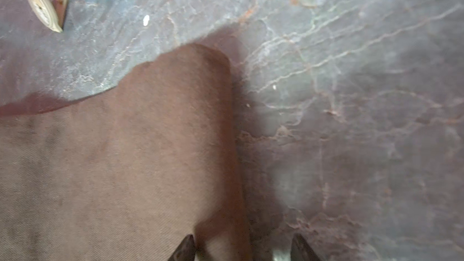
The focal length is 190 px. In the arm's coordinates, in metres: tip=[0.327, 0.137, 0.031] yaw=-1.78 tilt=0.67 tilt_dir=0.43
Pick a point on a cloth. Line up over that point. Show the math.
Cloth: at (91, 165)
Where the gripper would land: (239, 245)
Error right in the image ≈ -0.130 m
Error up in the image ≈ 0.035 m
Image right, in the arm's axes = (cos(yaw), sin(yaw)) = (cos(-1.78), sin(-1.78)) = (-0.208, -0.978)
Image up, in the arm's axes = (-sin(yaw), cos(yaw)) = (0.978, -0.208)
Move = error right × image right + error up × image up = -0.130 × (-0.208, -0.978) + 0.035 × (0.978, -0.208) = (0.061, 0.120) m
New position = tip + move = (0.327, 0.137) + (0.061, 0.120) = (0.388, 0.257) m
Distance to move = √(0.061² + 0.120²) = 0.135 m
Lined up before moving (within 0.02 m)? 0.135 ≥ 0.02, so no
